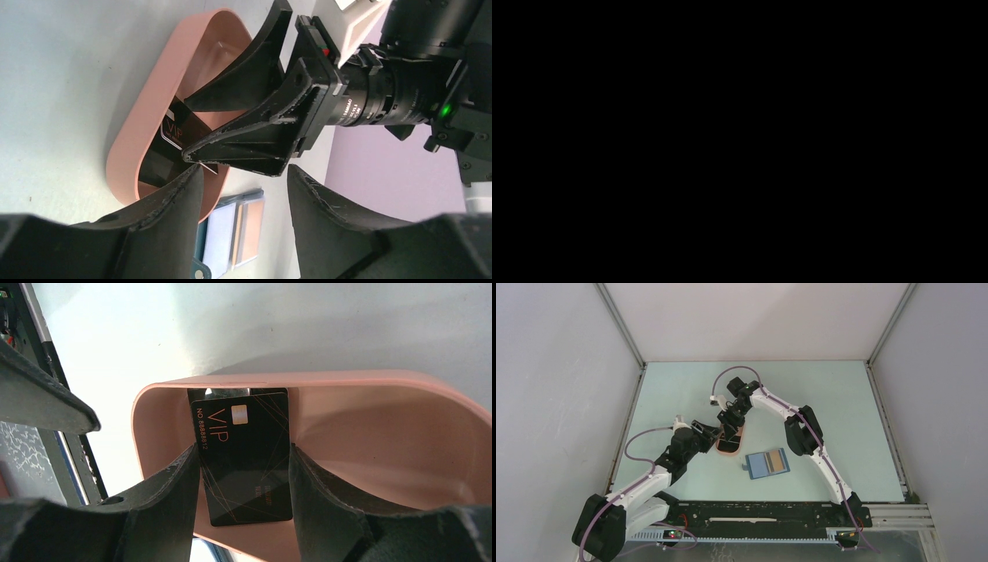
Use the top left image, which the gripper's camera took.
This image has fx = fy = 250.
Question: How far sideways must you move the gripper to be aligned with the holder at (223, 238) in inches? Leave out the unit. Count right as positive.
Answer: -1.1

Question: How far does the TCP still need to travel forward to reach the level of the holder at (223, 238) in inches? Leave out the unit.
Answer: 0.9

